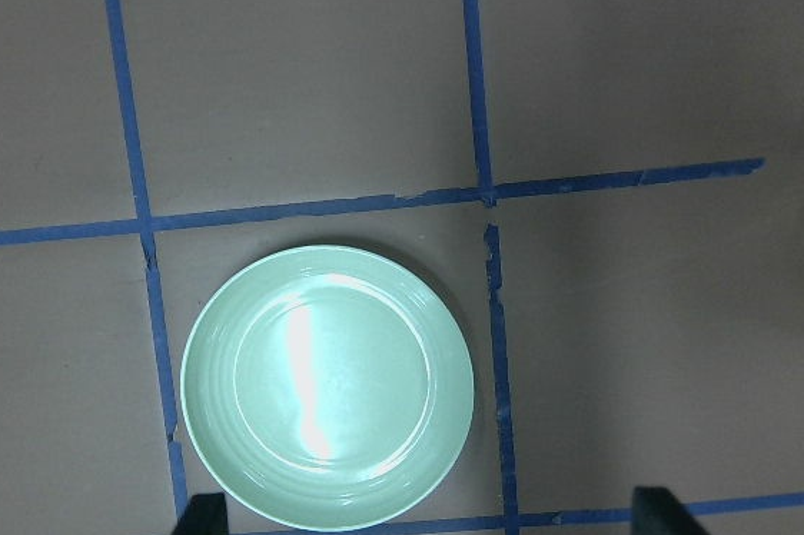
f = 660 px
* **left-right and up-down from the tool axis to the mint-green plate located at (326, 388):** 5 centimetres to the left, then 6 centimetres down.
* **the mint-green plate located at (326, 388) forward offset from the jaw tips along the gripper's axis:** 32 centimetres.
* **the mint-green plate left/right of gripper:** Left.
